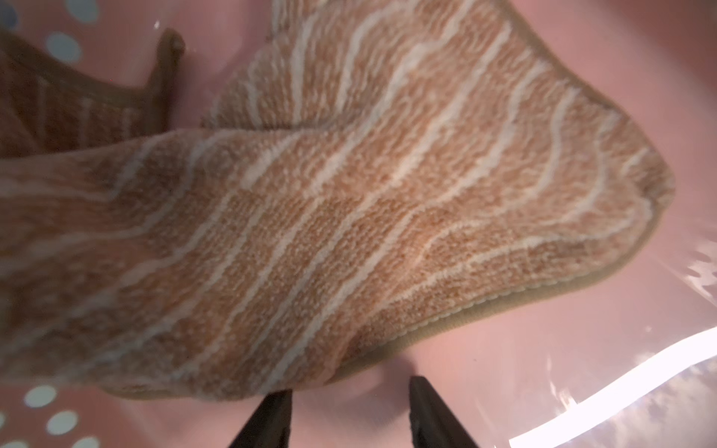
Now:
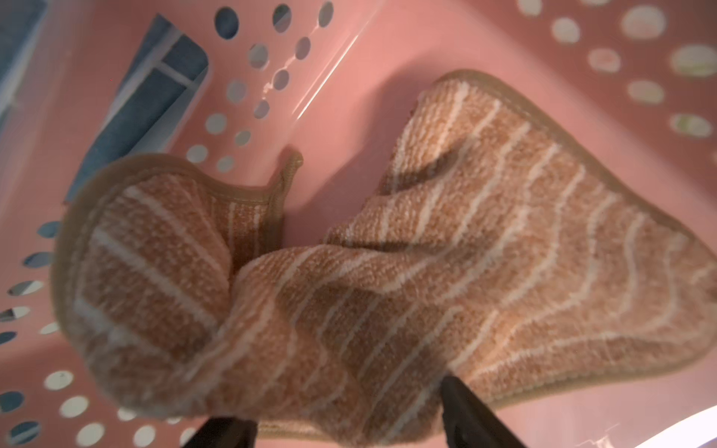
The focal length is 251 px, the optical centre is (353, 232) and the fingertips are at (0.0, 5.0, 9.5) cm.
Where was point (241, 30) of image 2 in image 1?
out of view
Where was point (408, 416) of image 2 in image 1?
[294, 353]
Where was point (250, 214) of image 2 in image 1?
[116, 117]
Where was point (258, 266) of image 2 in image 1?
[76, 158]
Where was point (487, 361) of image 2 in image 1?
[397, 284]
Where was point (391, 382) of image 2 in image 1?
[278, 316]
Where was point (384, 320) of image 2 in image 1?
[268, 236]
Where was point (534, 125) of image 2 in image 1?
out of view
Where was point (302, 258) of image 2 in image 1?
[146, 149]
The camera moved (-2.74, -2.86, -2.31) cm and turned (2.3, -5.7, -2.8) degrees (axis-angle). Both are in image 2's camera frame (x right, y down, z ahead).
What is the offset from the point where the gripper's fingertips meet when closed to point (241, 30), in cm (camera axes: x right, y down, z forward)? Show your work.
In image 1: out of view, so can't triangulate
Depth by eye ≈ 9.3 cm
Right of the camera ≈ -4.1 cm
Down from the camera ≈ -7.0 cm
Offset = (right, down, depth) − fingertips = (-4.1, -7.0, 9.3) − (0.0, 5.0, 9.5) = (-4.1, -12.0, -0.2) cm
Is that point where the fingertips would close? no
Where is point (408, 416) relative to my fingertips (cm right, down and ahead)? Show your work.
In image 1: (294, 353)
Lens distortion: small
Without the rotation = (294, 353) rotated by (-2.3, 5.7, 2.8) degrees = (313, 361)
Disparity in x = 313 − 408 = -95 px
Pixels from centre = 313 − 353 = -40 px
Depth = (focal length × move right − pixels from centre × move ahead) / disparity = (251 × (-2.74) − (-40) × (-2.31)) / (-95) = (-687.74 − 92.4) / (-95) = -780.14 / (-95) = 8.2 cm
Right of the camera ≈ 1.8 cm
Down from the camera ≈ 5.6 cm
Offset = (right, down, depth) − fingertips = (1.8, 5.6, 8.2) − (0.0, 5.0, 9.5) = (1.8, 0.6, -1.3) cm
Is that point where the fingertips would close? yes
